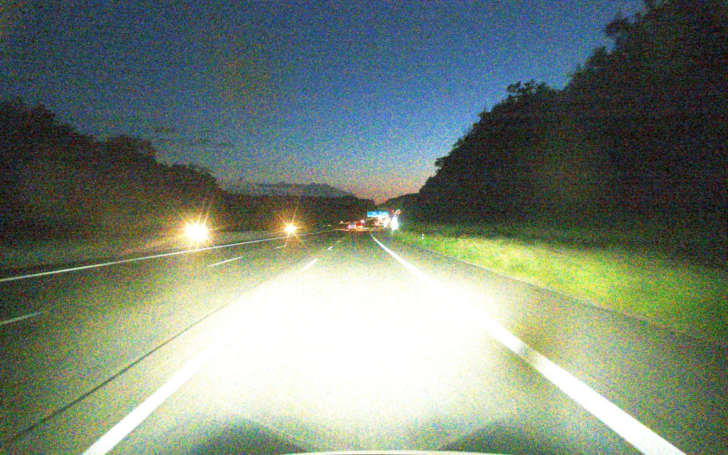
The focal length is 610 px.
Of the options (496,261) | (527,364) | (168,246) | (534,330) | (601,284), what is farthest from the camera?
(168,246)

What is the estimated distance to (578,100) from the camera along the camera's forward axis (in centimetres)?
5879

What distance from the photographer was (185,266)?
22.3 meters

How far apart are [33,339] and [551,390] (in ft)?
21.3

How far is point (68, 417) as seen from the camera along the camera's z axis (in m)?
4.92

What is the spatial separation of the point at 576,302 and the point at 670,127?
1080 inches

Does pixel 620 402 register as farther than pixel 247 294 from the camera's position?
No

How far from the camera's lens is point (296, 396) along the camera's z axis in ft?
18.3

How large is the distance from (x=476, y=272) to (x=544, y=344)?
1316cm

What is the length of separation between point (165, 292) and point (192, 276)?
13.9 feet

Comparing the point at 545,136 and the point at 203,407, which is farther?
the point at 545,136

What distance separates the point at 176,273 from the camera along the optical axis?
19193mm

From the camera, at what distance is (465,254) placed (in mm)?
29967

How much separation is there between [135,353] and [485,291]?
31.1 feet

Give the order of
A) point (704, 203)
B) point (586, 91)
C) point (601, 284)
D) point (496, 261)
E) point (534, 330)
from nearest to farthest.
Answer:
point (534, 330) → point (601, 284) → point (704, 203) → point (496, 261) → point (586, 91)

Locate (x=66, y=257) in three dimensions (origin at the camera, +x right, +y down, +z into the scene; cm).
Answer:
(-1153, 123, 2329)

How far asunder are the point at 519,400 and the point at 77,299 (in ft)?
32.6

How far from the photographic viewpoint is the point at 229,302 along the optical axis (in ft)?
40.0

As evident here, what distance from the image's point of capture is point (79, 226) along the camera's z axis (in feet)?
238

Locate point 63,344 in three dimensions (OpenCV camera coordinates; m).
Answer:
(-3.93, 1.47, 7.84)

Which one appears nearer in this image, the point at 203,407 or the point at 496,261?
the point at 203,407

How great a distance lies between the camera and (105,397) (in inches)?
214

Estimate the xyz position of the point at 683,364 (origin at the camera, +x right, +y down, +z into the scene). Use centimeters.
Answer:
(362, 155, 706)
